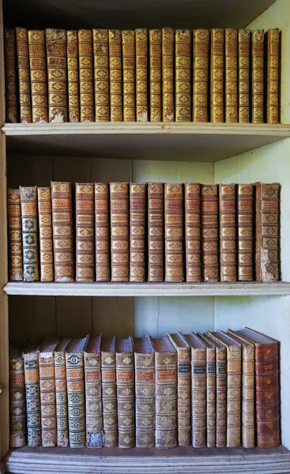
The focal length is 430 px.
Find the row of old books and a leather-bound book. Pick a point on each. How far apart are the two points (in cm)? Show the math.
Row of old books: pixel (142, 75), depth ≈ 72.6 cm
Leather-bound book: pixel (93, 393), depth ≈ 74.0 cm
Difference in the image plane ≈ 54.9 cm
Depth difference = 74.0 - 72.6 = 1.4 cm
Straight-line distance = √(difference in the image plane² + depth difference²) = √(54.9² + 1.4²) = 54.9 cm
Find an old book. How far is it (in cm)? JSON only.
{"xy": [145, 392], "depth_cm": 74.1}
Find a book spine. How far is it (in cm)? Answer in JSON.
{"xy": [193, 231], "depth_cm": 73.7}
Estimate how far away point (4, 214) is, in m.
0.73
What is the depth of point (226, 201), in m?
0.74
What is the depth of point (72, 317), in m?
0.94
